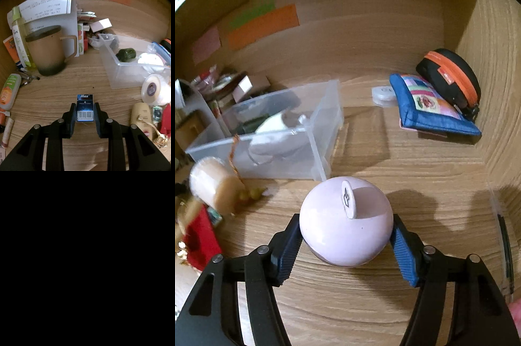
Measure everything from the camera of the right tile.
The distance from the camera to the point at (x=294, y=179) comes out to 0.201 m.
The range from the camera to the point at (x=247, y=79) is 0.274 m.
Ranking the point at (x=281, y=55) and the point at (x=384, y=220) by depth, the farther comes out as the point at (x=281, y=55).
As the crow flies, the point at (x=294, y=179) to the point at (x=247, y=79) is 0.278 m.
